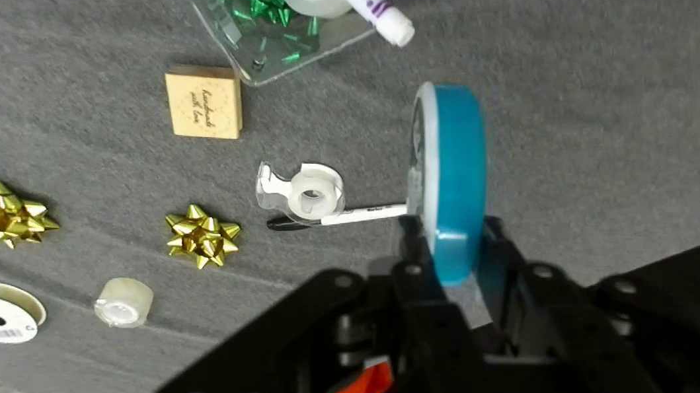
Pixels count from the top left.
Would a left-to-right scan of this photo reach the wooden block located at (x=205, y=105) before the teal round roll located at (x=463, y=156)?
a: yes
b: no
a
For a viewer looking at a mirror reflection of this photo, which item sits on the right-hand side, the wooden block located at (x=205, y=105) or the teal round roll located at (x=463, y=156)?
a: the wooden block
b: the teal round roll
a
